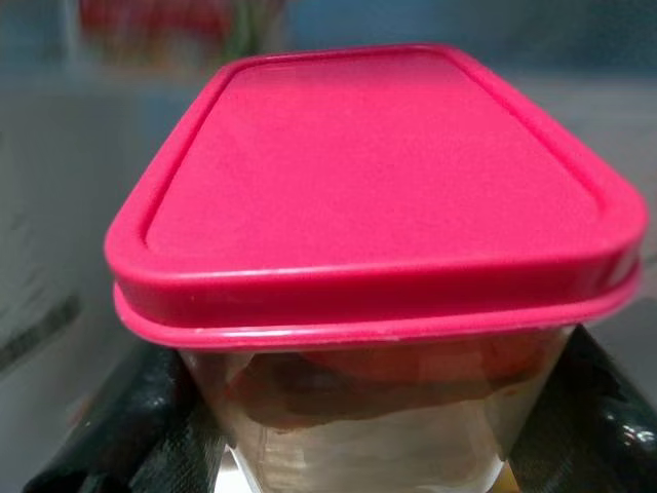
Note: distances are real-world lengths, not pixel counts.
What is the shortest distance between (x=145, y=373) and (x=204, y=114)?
0.162 ft

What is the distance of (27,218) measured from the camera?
9.31 inches

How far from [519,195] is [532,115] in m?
0.02

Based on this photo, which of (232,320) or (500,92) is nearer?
(232,320)

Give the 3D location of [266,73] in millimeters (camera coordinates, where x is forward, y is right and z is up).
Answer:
(98, -15, 40)

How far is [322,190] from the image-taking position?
6.0cm

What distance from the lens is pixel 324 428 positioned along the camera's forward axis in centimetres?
6.6

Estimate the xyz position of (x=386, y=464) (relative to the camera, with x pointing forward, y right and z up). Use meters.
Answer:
(0.072, 0.010, -0.039)

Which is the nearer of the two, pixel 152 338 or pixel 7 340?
pixel 152 338

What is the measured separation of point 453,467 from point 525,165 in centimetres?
5.3

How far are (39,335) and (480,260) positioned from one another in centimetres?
29.1

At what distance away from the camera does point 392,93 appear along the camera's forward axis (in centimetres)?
8.3

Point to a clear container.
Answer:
[380, 412]

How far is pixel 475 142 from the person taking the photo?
6.6 cm

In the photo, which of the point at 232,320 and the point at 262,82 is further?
the point at 262,82

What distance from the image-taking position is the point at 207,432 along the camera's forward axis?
68 millimetres

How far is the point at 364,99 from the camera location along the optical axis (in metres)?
0.08

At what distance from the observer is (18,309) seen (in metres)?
0.24
